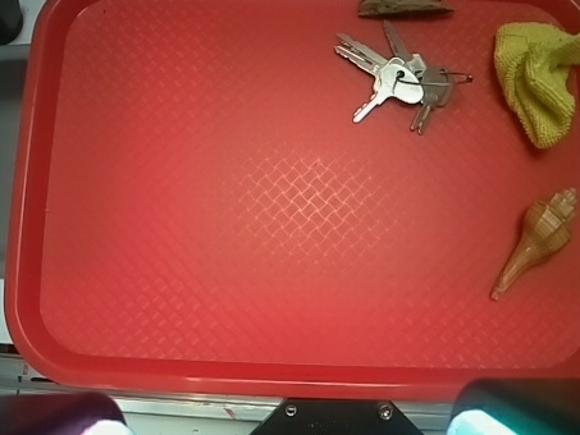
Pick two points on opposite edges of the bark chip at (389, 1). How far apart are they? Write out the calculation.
Actual size ≈ 5.7 cm
Opposite edges: (361, 1), (443, 1)
Size in pixels = 443 − 361 = 82 px
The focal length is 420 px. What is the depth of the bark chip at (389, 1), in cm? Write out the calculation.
Depth = focal length × actual size / size in pixels = 420 × 5.7 / 82 = 29.2 cm
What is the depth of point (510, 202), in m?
0.281
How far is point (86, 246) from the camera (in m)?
0.287
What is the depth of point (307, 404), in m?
0.264
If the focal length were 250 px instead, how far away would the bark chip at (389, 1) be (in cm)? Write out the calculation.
Depth = focal length × actual size / size in pixels = 250 × 5.7 / 82 = 17.4 cm
